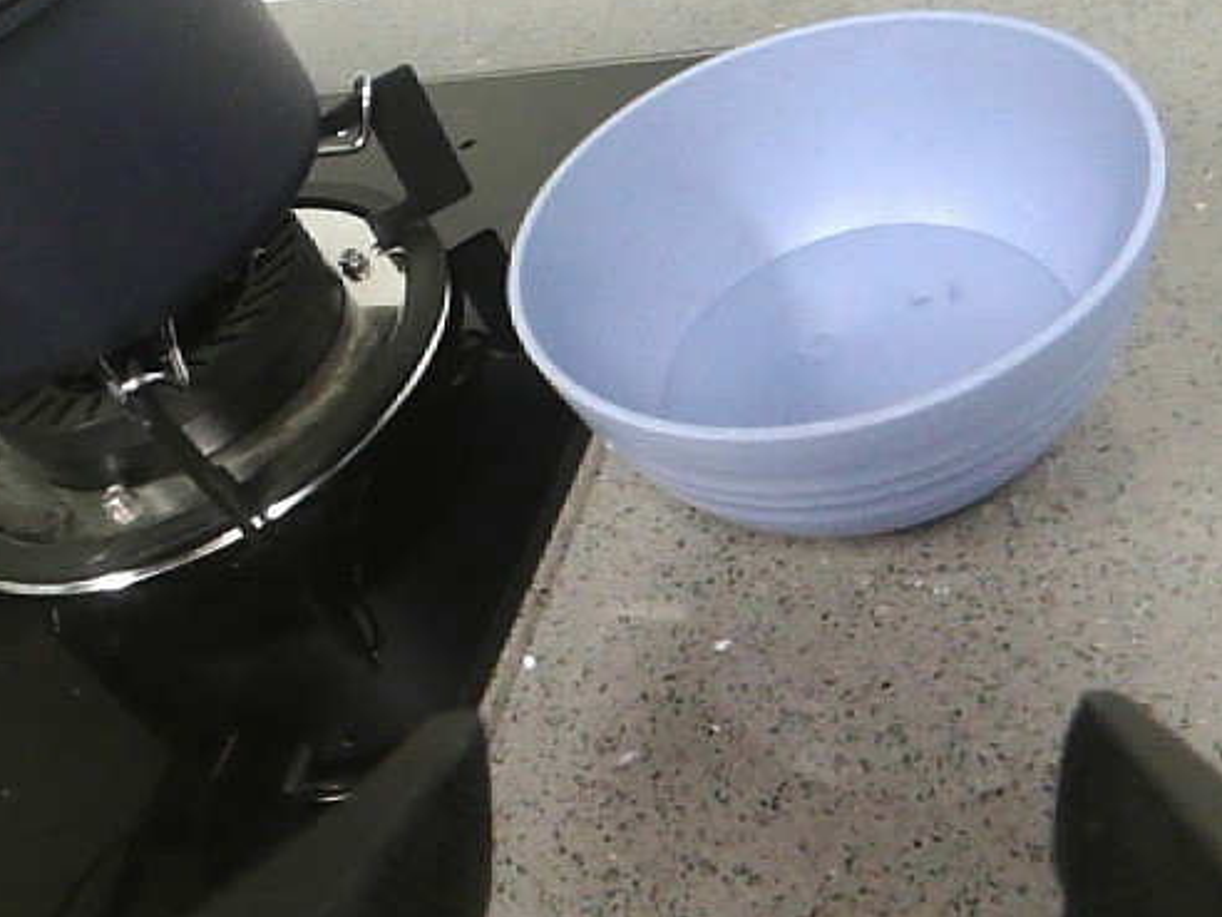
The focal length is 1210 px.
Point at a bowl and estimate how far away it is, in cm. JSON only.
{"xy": [833, 279], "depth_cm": 34.7}
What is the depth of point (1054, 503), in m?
0.295
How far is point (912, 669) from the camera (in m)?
0.274
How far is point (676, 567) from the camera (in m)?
0.311
